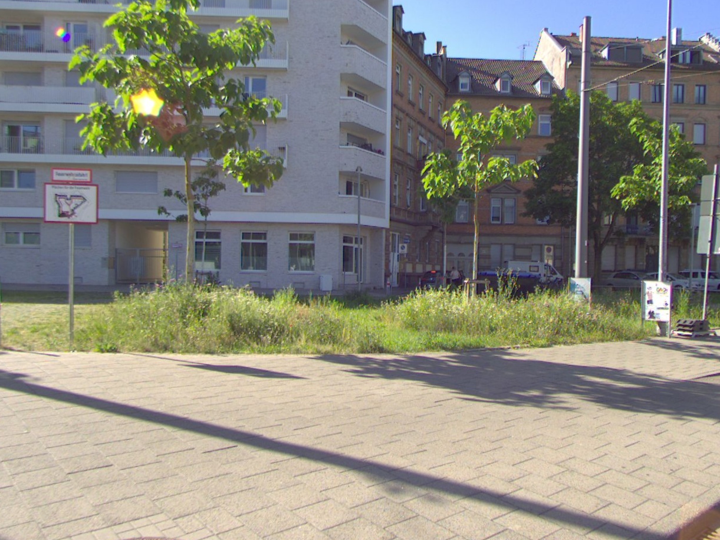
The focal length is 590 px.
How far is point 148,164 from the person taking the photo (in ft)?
111

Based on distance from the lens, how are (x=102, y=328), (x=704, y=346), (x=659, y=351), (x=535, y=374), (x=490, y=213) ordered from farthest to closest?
(x=490, y=213) > (x=704, y=346) > (x=659, y=351) > (x=102, y=328) > (x=535, y=374)

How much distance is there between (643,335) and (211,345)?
29.9ft

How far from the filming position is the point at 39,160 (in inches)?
1310

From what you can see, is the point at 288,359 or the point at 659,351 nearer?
the point at 288,359

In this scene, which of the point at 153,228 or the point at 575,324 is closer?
the point at 575,324

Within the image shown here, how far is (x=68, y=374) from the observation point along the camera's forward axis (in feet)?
22.0

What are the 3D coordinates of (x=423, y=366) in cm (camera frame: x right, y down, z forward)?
(87, 128, 798)

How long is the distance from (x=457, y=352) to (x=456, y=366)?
123cm

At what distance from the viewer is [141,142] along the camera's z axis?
1019 cm

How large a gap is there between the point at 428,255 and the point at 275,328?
122 ft

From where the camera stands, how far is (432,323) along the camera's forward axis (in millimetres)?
12394

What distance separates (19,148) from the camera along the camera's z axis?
115ft

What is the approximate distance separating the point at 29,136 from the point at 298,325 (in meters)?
29.6

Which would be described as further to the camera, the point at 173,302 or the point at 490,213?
the point at 490,213

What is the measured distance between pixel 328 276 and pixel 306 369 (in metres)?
26.4

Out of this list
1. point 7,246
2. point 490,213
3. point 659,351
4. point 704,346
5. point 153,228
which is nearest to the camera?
point 659,351

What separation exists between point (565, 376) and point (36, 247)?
3439 cm

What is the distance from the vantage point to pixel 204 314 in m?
11.0

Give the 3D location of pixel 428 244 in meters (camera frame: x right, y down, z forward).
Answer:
(5.51, -1.98, 46.63)

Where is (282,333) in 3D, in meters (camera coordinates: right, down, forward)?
(-1.34, 1.07, 10.14)

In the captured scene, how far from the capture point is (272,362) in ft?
25.5

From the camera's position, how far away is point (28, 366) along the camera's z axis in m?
7.09
